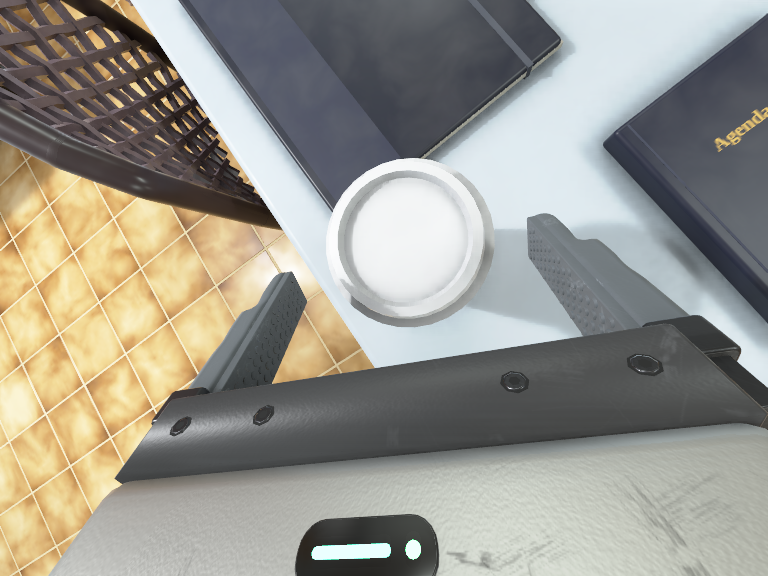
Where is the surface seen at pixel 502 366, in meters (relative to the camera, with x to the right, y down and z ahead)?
(0.022, 0.015, 0.060)

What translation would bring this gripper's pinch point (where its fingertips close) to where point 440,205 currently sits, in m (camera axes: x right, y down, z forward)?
(0.019, -0.031, 0.011)

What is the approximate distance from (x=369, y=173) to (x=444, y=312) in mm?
84

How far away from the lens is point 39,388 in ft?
4.403

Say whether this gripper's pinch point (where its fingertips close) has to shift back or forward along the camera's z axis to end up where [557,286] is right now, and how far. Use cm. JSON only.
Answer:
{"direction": "back", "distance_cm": 3.7}

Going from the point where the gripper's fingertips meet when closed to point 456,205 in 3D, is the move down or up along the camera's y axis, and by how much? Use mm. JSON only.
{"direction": "up", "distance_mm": 30}

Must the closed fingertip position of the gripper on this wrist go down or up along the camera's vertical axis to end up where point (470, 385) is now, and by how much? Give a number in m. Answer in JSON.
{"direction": "down", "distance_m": 0.030}

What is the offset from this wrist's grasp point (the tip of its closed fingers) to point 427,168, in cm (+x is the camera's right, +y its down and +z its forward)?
(1.2, -4.9, 0.8)

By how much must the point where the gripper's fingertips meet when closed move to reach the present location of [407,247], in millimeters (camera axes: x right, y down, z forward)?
(2, -10, 14)

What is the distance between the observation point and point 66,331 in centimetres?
131.7

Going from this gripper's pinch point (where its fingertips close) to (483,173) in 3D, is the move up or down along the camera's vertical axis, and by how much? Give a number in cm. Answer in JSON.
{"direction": "up", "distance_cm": 9.1}

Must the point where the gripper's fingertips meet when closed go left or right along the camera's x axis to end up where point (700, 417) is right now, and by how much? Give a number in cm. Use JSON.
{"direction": "right", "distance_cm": 3.4}

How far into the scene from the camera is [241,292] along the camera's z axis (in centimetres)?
115.8

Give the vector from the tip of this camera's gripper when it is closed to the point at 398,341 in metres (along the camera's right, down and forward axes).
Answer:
(0.003, 0.062, 0.143)

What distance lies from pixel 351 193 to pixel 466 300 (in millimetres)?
83

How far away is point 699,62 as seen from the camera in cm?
25.0

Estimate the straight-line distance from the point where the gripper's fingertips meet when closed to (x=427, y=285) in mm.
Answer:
20

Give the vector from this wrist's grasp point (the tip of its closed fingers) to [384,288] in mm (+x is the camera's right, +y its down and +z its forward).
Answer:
(-10, 12, 16)

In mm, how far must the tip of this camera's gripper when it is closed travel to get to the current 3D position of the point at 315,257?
180

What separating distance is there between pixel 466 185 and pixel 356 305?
0.088m
